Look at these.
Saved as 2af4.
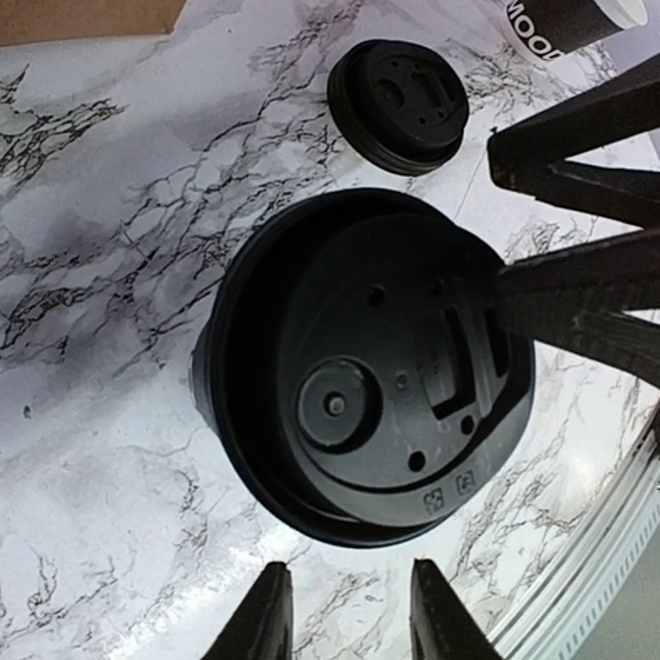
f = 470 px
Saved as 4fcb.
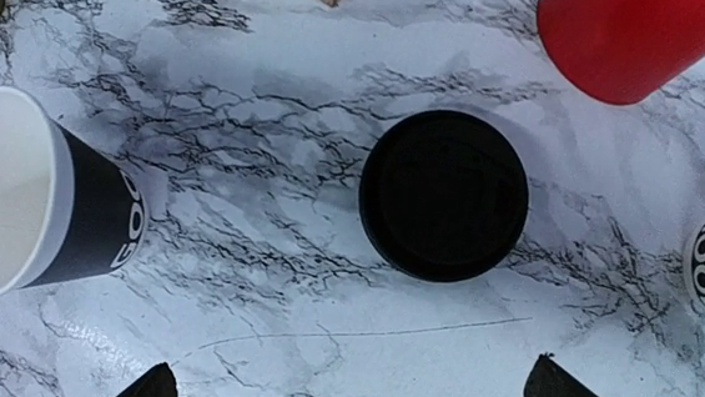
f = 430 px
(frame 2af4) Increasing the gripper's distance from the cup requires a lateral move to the left.
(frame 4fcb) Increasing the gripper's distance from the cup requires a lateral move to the right.
